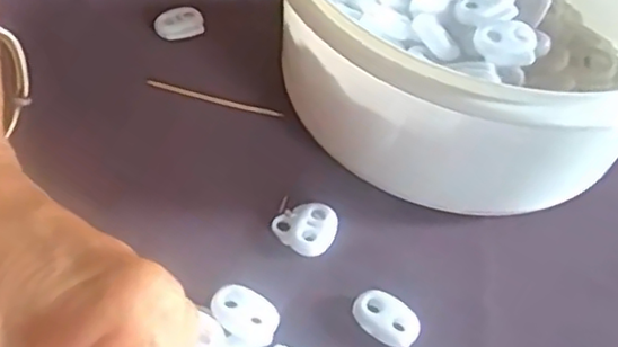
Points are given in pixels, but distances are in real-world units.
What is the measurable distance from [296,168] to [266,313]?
0.070 meters

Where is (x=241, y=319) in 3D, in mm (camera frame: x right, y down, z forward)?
(-22, 47, 235)

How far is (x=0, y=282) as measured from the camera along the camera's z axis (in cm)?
15.6

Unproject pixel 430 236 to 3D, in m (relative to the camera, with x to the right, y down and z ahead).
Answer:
(0.045, 0.023, 0.273)

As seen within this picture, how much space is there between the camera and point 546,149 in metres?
0.232

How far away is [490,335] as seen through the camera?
0.250 m

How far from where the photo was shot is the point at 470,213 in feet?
0.894

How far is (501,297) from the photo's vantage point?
260 mm

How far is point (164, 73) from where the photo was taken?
308 mm

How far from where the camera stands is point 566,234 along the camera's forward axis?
0.924ft

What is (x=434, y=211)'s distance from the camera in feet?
0.911

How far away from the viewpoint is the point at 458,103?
21.9 cm

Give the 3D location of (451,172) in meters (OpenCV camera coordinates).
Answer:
(0.049, 0.000, 0.252)

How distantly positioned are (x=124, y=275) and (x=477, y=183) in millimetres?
139

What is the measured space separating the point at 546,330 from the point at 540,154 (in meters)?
0.063

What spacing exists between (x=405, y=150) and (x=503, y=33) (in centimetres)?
5.6

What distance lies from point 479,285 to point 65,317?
15.5 centimetres
